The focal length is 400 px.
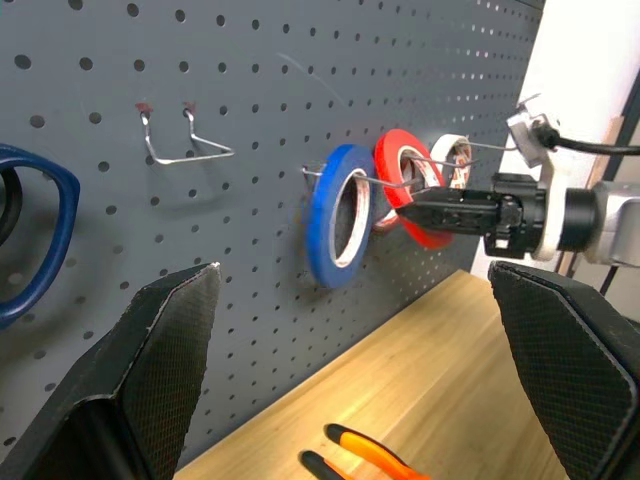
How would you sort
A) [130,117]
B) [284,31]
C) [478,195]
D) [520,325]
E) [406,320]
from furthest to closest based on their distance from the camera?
[406,320] > [478,195] > [284,31] > [130,117] > [520,325]

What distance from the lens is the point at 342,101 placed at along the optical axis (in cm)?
32.7

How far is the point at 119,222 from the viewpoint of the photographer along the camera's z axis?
0.228 m

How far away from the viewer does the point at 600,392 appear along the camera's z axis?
6.4 cm

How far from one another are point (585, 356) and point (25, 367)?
0.269 m

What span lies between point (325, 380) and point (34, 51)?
1.190ft

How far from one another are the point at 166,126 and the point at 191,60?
1.59 inches

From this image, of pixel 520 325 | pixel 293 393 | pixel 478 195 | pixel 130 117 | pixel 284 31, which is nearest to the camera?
pixel 520 325

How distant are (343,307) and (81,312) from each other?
28.5 cm

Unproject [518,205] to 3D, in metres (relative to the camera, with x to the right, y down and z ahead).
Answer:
(0.156, -0.029, 0.304)

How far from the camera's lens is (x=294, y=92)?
286 millimetres

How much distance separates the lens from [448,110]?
1.528ft

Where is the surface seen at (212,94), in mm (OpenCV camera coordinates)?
(-64, -91, 241)

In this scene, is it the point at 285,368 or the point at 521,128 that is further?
the point at 285,368

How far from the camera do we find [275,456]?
34.6 centimetres

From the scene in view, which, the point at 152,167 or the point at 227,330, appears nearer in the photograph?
the point at 152,167

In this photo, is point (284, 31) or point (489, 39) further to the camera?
point (489, 39)

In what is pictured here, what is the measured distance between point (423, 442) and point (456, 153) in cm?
32.3

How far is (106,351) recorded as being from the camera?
6.4 centimetres

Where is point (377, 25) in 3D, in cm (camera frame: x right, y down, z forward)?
(5.0, -18.1, 32.5)

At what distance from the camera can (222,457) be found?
340mm

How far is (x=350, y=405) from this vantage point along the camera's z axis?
396mm

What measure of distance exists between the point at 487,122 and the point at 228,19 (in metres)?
0.442
